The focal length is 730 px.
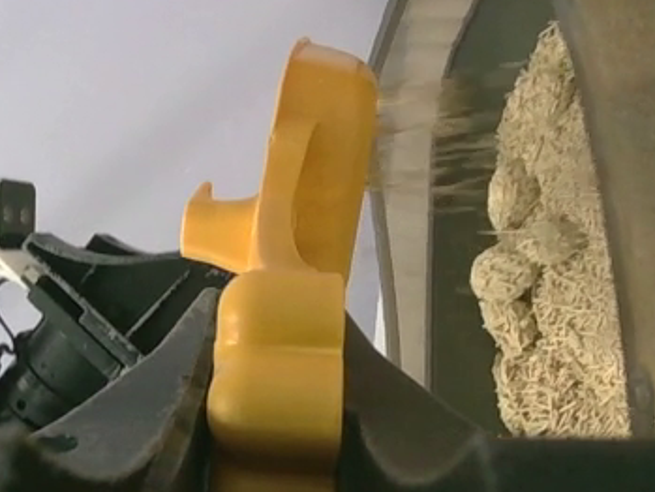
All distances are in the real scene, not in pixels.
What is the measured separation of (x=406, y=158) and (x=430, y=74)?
5.0 cm

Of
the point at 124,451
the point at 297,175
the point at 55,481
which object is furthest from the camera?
the point at 297,175

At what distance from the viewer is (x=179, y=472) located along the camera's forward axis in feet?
0.253

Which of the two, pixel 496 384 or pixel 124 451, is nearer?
pixel 124 451

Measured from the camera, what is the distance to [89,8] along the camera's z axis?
889 millimetres

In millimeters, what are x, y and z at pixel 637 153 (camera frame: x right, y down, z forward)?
(72, -22, 175)

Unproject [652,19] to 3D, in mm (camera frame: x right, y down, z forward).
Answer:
(81, -57, 186)

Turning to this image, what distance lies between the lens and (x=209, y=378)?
10.9 centimetres

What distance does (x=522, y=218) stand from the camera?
0.380 m

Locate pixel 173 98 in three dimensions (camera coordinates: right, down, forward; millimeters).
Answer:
(-193, -185, 899)

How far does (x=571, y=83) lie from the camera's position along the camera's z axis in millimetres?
379

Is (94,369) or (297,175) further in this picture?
(94,369)

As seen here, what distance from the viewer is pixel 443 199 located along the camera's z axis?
0.418m

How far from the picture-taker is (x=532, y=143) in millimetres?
368

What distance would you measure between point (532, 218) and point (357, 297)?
0.511m

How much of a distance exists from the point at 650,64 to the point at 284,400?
0.139 m

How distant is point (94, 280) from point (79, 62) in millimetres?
593

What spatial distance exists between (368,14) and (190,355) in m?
0.908

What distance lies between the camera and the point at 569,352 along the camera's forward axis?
0.336m

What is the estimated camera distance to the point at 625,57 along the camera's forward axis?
0.184 metres

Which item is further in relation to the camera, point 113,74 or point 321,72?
point 113,74

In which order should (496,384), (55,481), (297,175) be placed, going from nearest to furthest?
(55,481) → (297,175) → (496,384)

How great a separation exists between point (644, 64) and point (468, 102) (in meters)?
0.248
